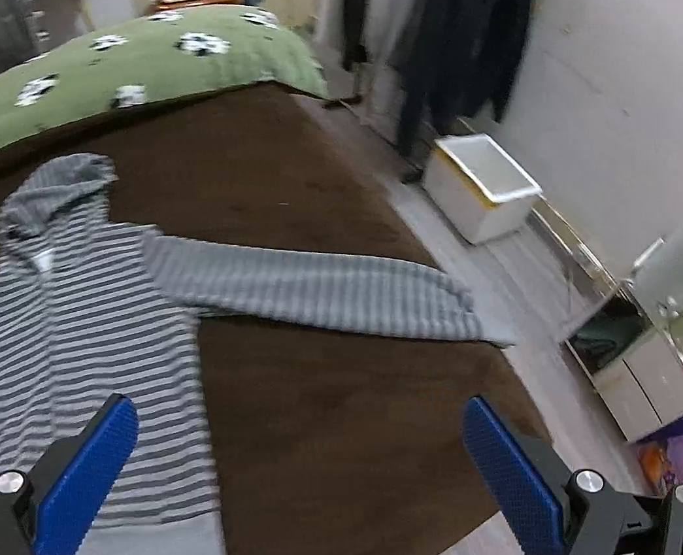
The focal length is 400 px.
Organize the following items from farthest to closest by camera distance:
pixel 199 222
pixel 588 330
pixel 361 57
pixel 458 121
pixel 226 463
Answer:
1. pixel 458 121
2. pixel 361 57
3. pixel 588 330
4. pixel 199 222
5. pixel 226 463

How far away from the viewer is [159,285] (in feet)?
1.807

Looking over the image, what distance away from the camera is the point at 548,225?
1.346 m

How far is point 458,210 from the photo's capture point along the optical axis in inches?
51.08

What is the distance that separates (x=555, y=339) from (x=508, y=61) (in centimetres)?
91.3

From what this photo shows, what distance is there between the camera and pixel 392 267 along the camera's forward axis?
2.012 feet

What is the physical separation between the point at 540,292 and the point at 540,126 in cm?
57.3

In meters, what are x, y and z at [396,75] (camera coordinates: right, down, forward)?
(0.188, -0.642, 1.166)

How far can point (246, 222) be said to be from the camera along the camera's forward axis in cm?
66.0

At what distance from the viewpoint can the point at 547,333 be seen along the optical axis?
1.137m

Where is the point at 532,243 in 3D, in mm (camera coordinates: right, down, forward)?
(704, -124, 1360)

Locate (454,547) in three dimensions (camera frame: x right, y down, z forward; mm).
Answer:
(272, 602, 735)

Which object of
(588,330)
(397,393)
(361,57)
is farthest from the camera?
(361,57)

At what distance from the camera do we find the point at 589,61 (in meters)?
0.950

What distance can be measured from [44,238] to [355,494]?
0.665m

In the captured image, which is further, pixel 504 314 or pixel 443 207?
pixel 443 207

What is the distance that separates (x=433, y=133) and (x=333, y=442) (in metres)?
1.142

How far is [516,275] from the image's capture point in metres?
1.260

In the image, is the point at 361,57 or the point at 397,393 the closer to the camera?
the point at 397,393

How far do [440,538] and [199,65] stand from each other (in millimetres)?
1015

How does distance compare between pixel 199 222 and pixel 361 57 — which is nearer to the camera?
pixel 199 222

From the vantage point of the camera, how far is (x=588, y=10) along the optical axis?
85.7 cm

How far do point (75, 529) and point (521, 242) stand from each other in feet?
4.874
